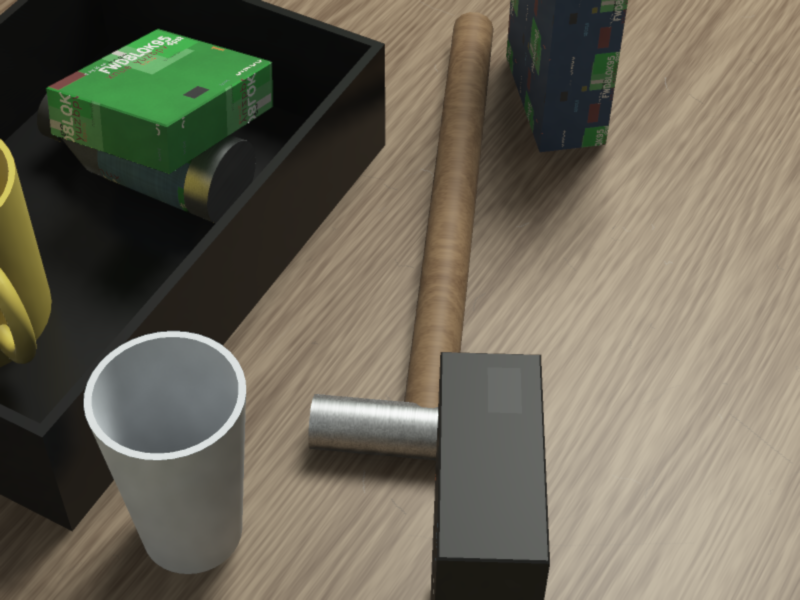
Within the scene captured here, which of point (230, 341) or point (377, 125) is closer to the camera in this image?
point (230, 341)

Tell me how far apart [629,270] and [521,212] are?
7.1 cm

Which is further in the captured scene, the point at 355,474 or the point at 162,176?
the point at 162,176

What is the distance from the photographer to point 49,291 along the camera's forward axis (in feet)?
2.44

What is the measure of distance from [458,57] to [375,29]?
3.13 inches

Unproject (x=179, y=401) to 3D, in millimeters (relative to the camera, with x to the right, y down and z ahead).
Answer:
(-97, 45, 624)

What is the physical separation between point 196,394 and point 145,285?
14.8cm

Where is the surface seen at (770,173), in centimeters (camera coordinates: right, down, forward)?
(21.4, -7.3, 81.4)

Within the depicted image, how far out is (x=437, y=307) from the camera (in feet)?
2.34

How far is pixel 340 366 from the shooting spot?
2.362 feet

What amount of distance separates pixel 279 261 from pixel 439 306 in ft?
0.32

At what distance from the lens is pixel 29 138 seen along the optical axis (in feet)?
2.71

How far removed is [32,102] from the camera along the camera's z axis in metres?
0.83

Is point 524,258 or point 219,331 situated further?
point 524,258

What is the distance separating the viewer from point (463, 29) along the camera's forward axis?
0.86 metres

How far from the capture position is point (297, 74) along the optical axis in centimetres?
81.7

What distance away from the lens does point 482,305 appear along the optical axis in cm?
74.7
